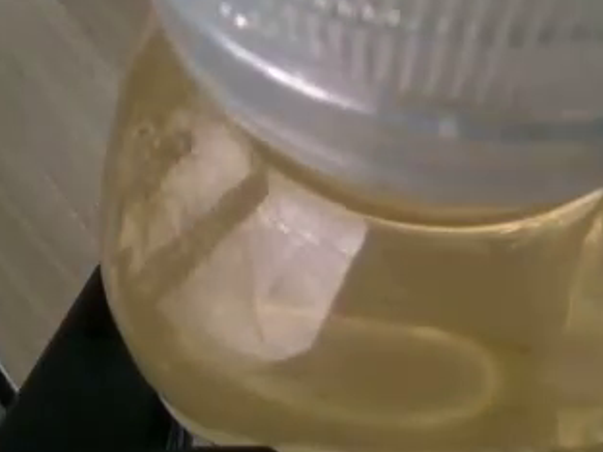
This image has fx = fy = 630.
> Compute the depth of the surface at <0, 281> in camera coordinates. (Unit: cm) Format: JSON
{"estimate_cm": 31.1}
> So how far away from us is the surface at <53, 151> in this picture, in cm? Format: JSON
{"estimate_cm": 34.0}
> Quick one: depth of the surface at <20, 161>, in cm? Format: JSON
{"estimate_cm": 33.5}
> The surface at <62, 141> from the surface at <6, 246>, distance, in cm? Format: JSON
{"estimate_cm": 6.4}
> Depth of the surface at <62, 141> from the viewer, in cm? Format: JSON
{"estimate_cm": 34.3}
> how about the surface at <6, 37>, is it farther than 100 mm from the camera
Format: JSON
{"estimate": true}
